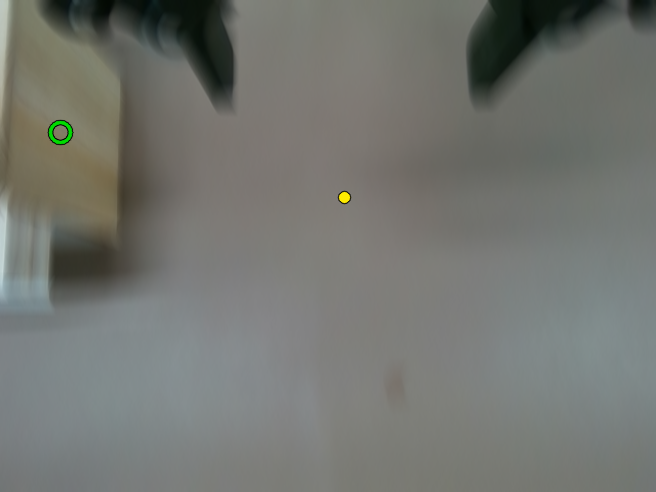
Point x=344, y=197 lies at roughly 22.0 inches from the camera.
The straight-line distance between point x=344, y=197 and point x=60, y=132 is 13.9 inches.
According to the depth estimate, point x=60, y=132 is 17.7 inches from the camera.
